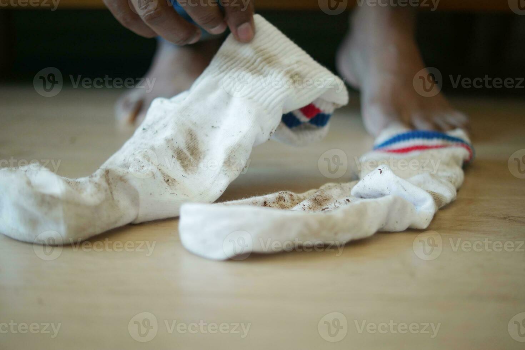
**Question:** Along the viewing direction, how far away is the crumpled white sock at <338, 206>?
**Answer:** 0.680 m.

